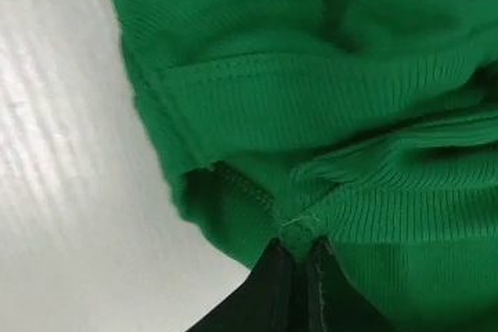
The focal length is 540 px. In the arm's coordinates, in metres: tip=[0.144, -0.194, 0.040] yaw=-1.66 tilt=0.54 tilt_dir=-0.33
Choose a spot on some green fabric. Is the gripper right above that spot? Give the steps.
Green fabric: pixel (450, 64)
Going straight down, the gripper lands at: (288, 214)
Gap right in the picture ≈ 0.033 m
Gap up in the picture ≈ 0.052 m
Picture right, in the arm's axes = (cos(yaw), sin(yaw)) = (cos(-1.66), sin(-1.66)) = (-0.089, -0.996)
Picture up, in the arm's axes = (-sin(yaw), cos(yaw)) = (0.996, -0.089)
Move = gap right × picture right + gap up × picture up = 0.033 × (-0.089, -0.996) + 0.052 × (0.996, -0.089) = (0.049, -0.037) m
New position = tip + move = (0.144, -0.194) + (0.049, -0.037) = (0.193, -0.231) m
Length of the move = √(0.049² + (-0.037)²) = 0.061 m
Lined up (within 0.02 m)? 0.061 ≥ 0.02, so no
